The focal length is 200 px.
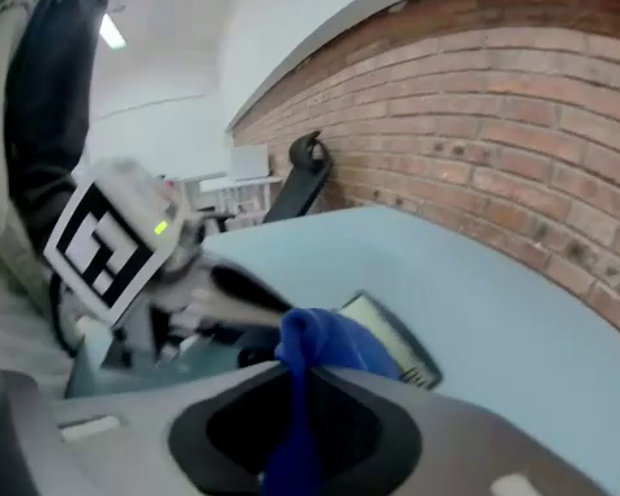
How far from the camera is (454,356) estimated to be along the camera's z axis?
0.564ft

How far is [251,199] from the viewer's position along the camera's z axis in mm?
1528

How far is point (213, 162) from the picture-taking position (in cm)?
312.8

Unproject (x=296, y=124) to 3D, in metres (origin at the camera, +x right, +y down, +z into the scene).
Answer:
(-0.076, -0.761, 1.126)

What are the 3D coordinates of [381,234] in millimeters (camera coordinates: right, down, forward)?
(172, -34, 461)

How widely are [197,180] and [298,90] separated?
8.602 ft

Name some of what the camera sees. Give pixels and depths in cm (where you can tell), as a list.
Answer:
- cloth [320, 337]: 10.1 cm
- calculator [390, 334]

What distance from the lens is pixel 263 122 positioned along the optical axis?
5.415 feet

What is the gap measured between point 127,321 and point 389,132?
2.508 feet

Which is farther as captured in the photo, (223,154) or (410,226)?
(223,154)

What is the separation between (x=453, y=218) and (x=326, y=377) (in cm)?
56.6

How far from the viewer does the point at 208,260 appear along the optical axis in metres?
0.164

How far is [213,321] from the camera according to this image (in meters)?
0.124

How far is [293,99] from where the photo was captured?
1.095 m

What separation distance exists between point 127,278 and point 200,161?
378.6 centimetres

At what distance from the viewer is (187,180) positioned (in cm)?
285.0

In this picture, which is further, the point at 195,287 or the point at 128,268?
the point at 195,287
